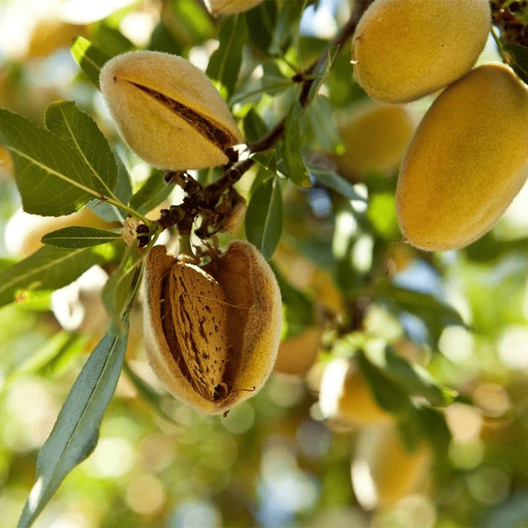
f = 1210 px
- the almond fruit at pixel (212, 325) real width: 33 mm
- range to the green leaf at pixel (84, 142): 300 mm
